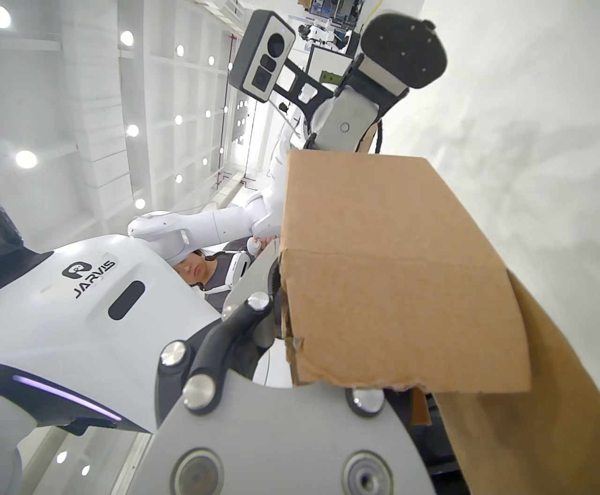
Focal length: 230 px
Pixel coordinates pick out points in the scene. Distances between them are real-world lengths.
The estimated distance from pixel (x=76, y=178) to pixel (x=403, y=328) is 224.5in.
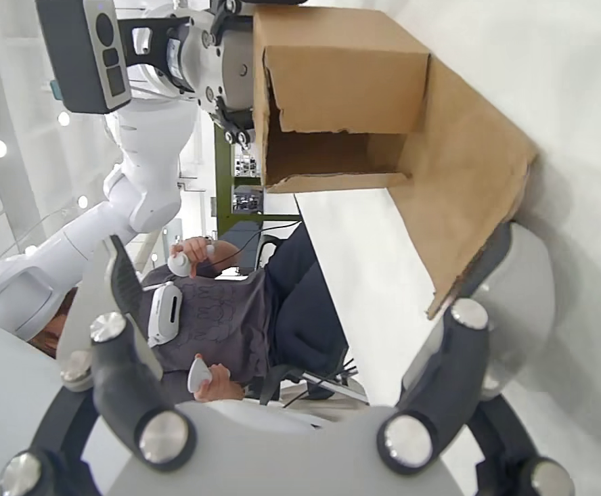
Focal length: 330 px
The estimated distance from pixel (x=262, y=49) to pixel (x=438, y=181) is 3.8in.
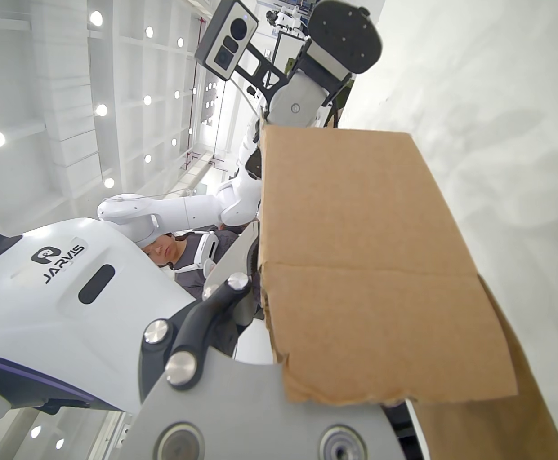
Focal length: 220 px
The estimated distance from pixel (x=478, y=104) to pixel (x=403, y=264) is 9.8in.
